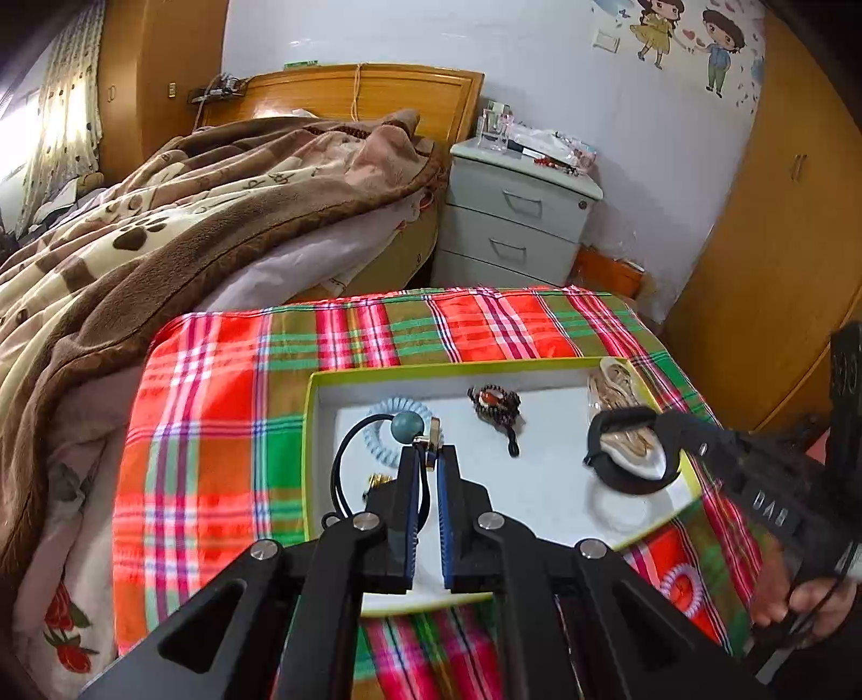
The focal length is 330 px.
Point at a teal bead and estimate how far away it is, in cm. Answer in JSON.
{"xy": [408, 424], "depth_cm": 13.3}
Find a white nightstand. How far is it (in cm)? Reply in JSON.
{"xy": [513, 219], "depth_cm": 79.0}
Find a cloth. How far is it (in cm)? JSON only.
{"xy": [210, 480], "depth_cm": 17.6}
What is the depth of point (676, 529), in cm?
19.2
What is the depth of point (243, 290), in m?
0.377
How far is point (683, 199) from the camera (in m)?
0.875
